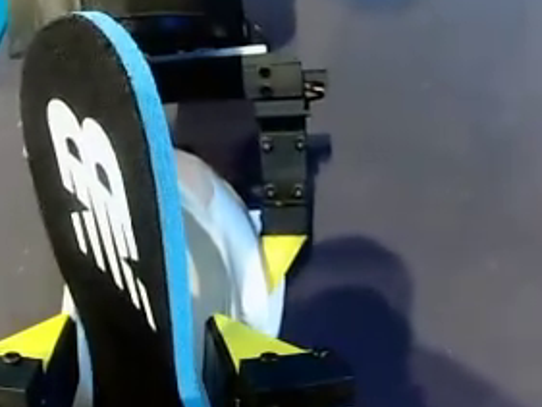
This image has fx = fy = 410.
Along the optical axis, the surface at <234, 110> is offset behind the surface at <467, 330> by 6.2cm.
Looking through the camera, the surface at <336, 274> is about 22.1cm away.
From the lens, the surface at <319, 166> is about 24.2cm away.
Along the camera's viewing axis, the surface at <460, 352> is 19.8cm out.
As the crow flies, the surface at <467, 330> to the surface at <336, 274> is 8.5cm.
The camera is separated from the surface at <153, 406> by 8.6cm.
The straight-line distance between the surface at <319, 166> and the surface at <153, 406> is 17.9cm.
